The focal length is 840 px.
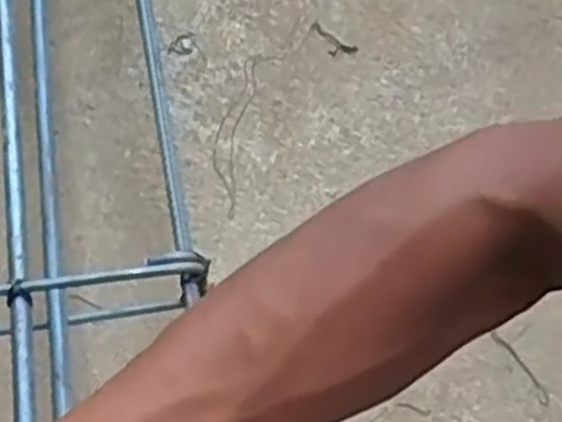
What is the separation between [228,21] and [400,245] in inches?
17.72

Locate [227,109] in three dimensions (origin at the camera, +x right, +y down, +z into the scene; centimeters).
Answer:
(-4.2, -8.0, 66.0)

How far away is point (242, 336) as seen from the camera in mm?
304

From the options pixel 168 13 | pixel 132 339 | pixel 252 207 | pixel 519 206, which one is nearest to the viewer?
pixel 519 206

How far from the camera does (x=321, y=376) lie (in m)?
0.30

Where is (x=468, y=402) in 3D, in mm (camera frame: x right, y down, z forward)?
(125, 128, 579)

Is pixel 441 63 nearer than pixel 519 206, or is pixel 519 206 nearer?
pixel 519 206

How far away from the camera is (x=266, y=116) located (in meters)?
0.66

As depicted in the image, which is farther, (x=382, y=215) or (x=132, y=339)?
(x=132, y=339)

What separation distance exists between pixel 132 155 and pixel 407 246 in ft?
1.25

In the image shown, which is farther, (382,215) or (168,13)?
(168,13)

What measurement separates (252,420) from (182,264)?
15.5 centimetres

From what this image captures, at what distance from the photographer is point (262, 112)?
26.17 inches

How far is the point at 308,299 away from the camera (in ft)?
0.99

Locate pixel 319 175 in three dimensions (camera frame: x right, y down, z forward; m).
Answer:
(0.029, -0.027, 0.647)

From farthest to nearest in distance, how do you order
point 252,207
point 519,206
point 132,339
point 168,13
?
point 168,13
point 252,207
point 132,339
point 519,206

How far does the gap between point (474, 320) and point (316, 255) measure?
6.8 cm

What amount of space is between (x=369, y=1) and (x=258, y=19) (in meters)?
0.10

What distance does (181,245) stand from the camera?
0.47 metres

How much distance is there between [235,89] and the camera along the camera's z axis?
66.8cm

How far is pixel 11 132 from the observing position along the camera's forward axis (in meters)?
0.48

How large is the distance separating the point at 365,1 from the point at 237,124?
16.9 cm

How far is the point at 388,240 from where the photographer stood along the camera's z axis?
0.977 ft
